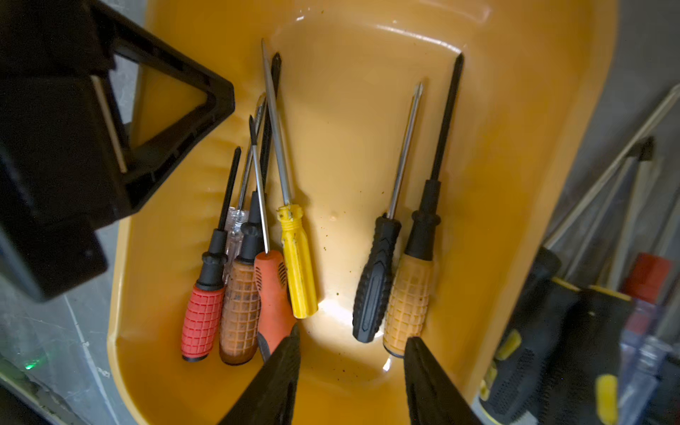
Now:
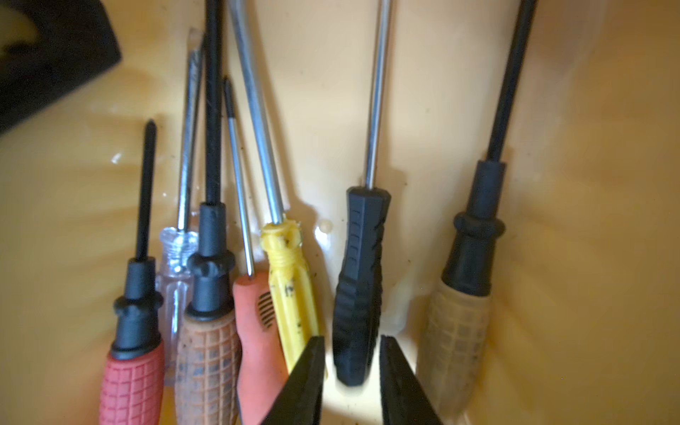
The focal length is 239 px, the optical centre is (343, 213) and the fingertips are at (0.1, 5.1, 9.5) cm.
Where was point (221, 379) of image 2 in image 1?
[249, 308]
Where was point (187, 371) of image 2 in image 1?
[230, 296]
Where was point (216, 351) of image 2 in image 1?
[249, 286]
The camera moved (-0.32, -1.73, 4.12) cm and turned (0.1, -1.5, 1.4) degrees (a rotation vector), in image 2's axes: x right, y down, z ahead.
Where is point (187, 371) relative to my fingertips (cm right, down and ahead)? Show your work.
In image 1: (230, 296)
Lens distortion: small
Without the rotation = (230, 296) rotated by (-0.1, 1.5, -1.4) degrees = (240, 298)
Shift in y = 298 - 371 = -73 px
Pixels from centre = 298 - 213 = 85 px
Depth = (focal length · move down - pixels from centre · move ahead) / shift = (239 · (-1.73) - 85 · 4.12) / (-73) = (-413.47 - 350.2) / (-73) = -763.67 / (-73) = 10.5 cm
Right of the camera ≈ -6.9 cm
Down from the camera ≈ 6.5 cm
Offset = (right, down, depth) - fingertips = (-6.9, 6.5, 10.5) - (0.1, 5.1, 9.5) = (-7.0, 1.4, 1.0) cm
If I closed now, would that point be between the fingertips? no
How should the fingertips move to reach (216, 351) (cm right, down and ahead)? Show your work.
In image 1: (249, 286)
Lens distortion: small
Without the rotation = (249, 286) rotated by (-0.1, 1.5, -1.4) degrees = (258, 288)
Shift in y = 288 - 351 = -63 px
Pixels from centre = 288 - 213 = 75 px
Depth = (focal length · move down - pixels from centre · move ahead) / shift = (239 · (-1.73) - 75 · 4.12) / (-63) = (-413.47 - 309) / (-63) = -722.47 / (-63) = 11.5 cm
Right of the camera ≈ -6.1 cm
Down from the camera ≈ 6.2 cm
Offset = (right, down, depth) - fingertips = (-6.1, 6.2, 11.5) - (0.1, 5.1, 9.5) = (-6.2, 1.1, 2.0) cm
If I closed now, would that point be between the fingertips? no
